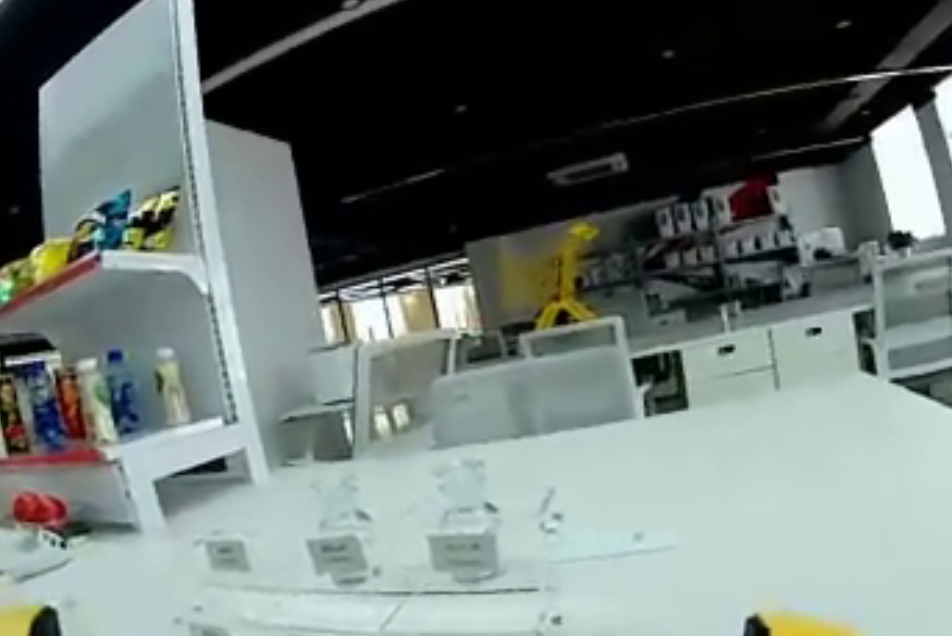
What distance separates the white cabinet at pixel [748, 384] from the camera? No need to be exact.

Roughly 213 cm

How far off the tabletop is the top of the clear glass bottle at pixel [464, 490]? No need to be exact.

Roughly 15 cm

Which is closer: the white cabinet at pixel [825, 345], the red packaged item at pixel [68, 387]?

The red packaged item

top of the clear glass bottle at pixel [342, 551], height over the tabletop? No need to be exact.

Roughly 15 cm

